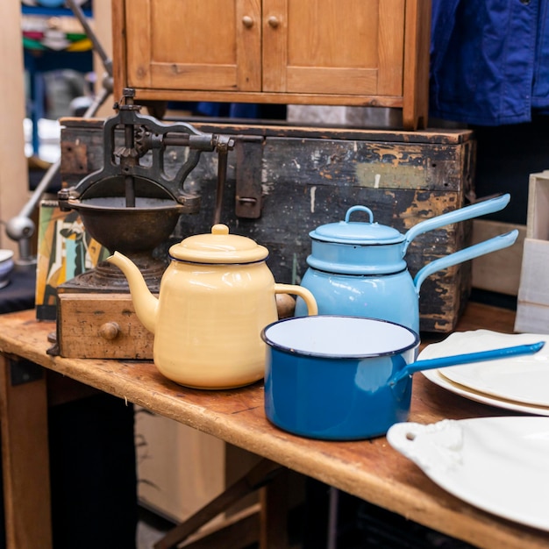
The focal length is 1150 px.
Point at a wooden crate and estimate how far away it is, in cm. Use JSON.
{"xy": [324, 192], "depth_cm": 174.7}
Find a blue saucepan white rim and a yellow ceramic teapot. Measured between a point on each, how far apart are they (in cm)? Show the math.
Blue saucepan white rim: pixel (338, 336), depth ≈ 143.2 cm
Yellow ceramic teapot: pixel (210, 309), depth ≈ 142.4 cm
Difference in the image plane ≈ 16.3 cm
Depth difference = 143.2 − 142.4 = 0.8 cm
Total distance = √(difference in the image plane² + depth difference²) = √(16.3² + 0.8²) = 16.3 cm
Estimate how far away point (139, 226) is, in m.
1.62
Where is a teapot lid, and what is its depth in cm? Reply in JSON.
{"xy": [218, 248], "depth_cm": 144.4}
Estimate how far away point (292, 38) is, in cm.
177.2
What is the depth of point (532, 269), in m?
1.70
